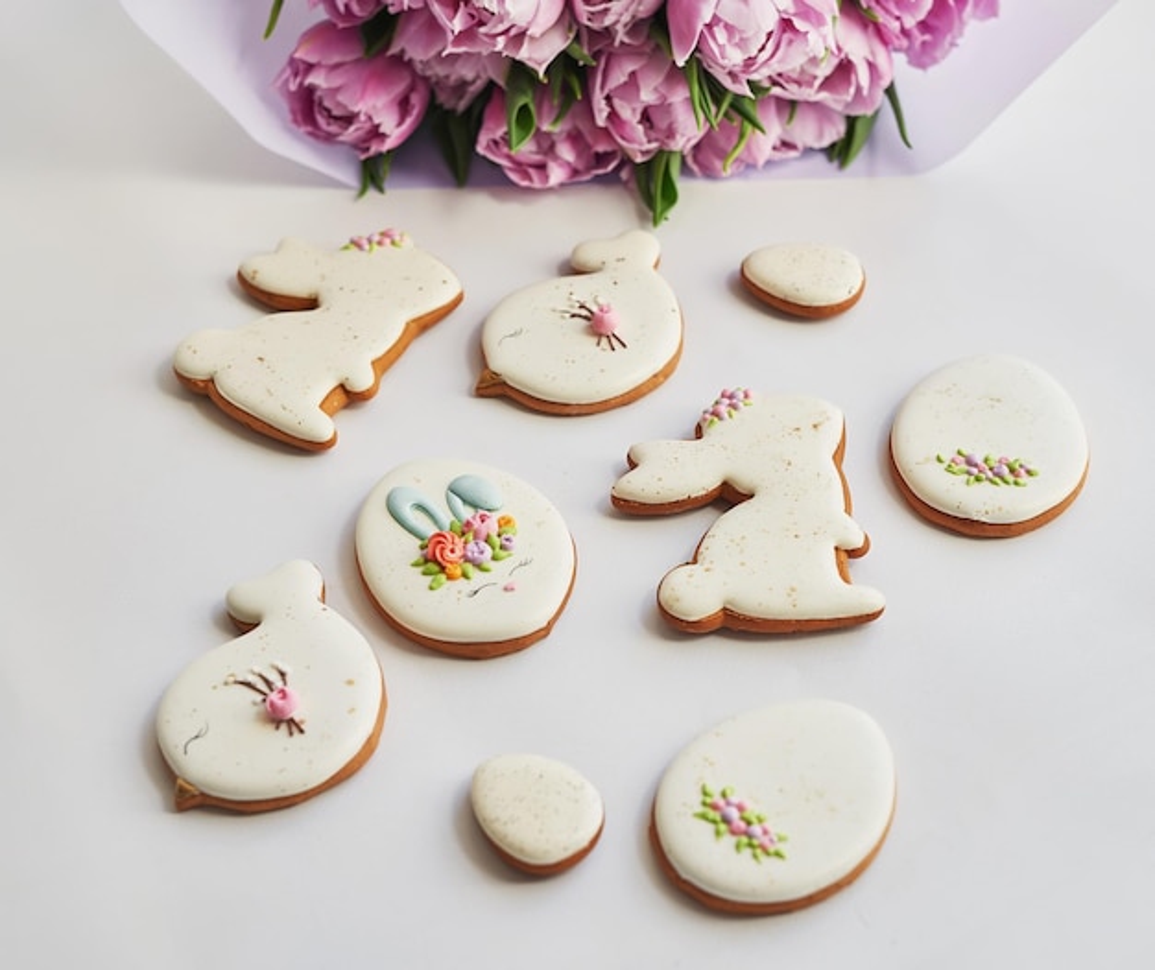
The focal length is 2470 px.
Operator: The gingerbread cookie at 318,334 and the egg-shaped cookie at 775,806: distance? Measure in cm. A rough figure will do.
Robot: 22 cm
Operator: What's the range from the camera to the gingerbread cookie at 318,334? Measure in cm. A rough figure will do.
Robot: 76 cm
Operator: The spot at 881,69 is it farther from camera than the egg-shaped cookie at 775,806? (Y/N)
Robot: Y
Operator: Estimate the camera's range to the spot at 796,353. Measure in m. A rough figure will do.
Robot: 0.78 m
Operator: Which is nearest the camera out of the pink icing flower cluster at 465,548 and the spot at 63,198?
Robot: the pink icing flower cluster at 465,548
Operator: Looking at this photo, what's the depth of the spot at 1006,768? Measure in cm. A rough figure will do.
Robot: 66 cm
